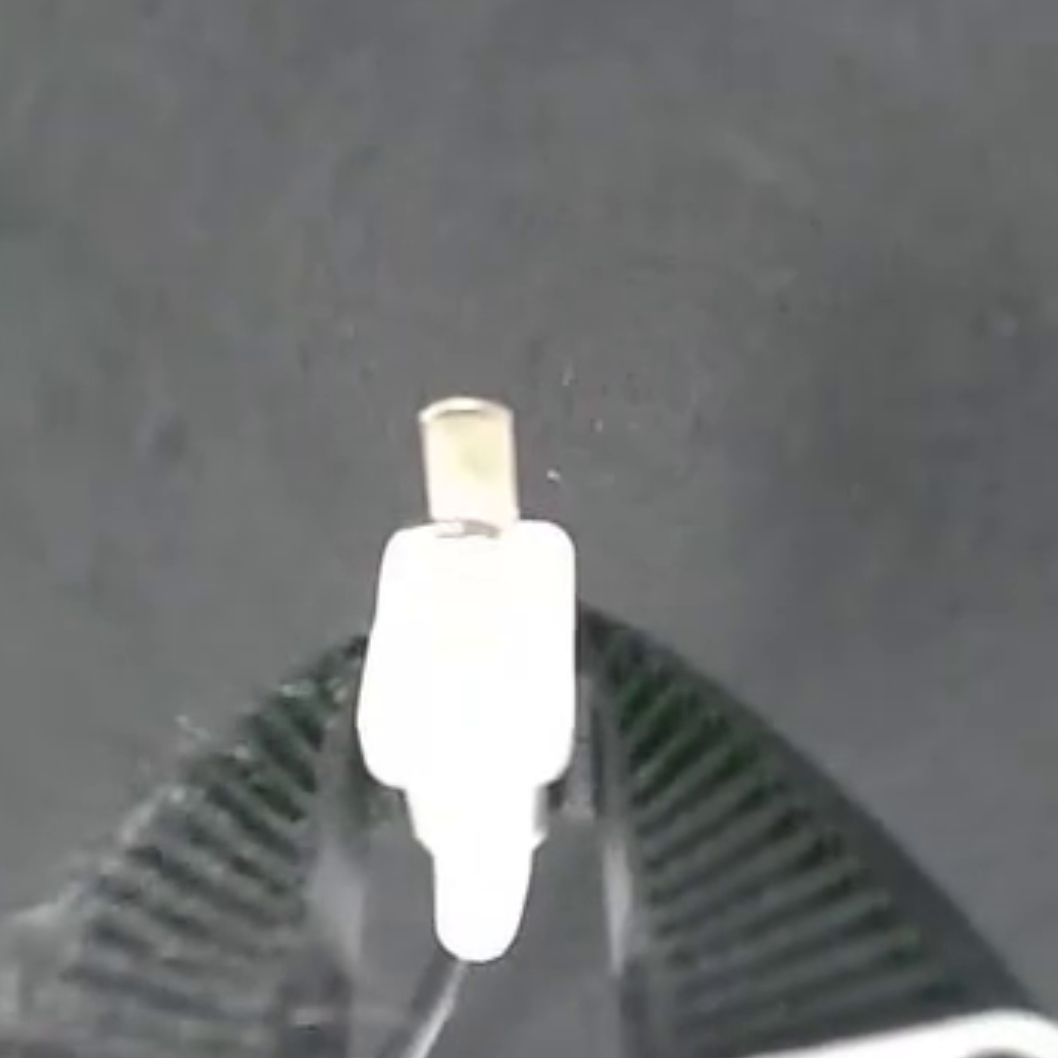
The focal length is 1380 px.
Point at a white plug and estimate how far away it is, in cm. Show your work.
Pixel: (466, 713)
Opposite edges: (368, 663), (576, 698)
Apparent size = sqrt((576 - 368)**2 + (698 - 663)**2) = 211 px
Physical size ~ 1.8 cm
Distance = focal length * physical size / apparent size = 1380 * 1.8 / 211 = 11.8 cm
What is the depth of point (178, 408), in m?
0.17
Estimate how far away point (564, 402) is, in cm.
16.9
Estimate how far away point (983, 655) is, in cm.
18.7
